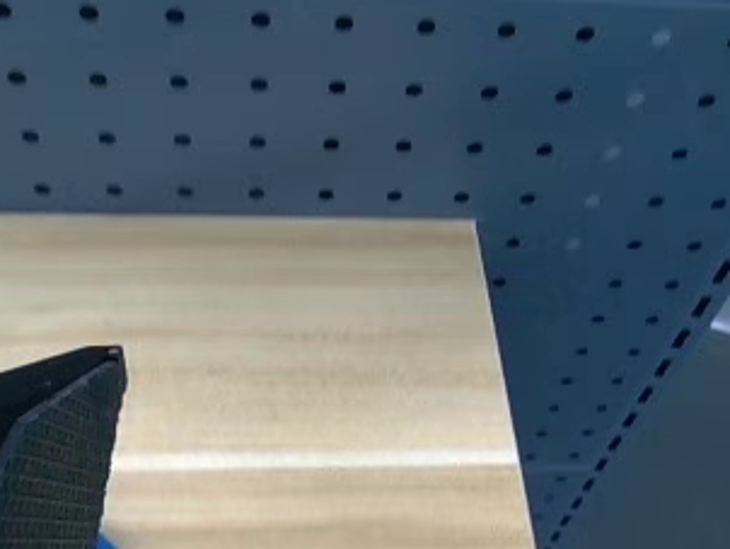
1. does the camera sit more than 200 millimetres from the point at (615, 13)
True or false?
True.
2. Could you check which is nearer to the camera, the point at (711, 151) or the point at (576, 472)?
The point at (711, 151).
3. How far does the camera sit from the point at (523, 158)? A rough figure will do. Write numbers in words.
Three hundred thirty-five millimetres.
4. How far away from the viewer does the point at (516, 218) sit? A rough figure will do. Write numbers in words.
Three hundred sixty-three millimetres.
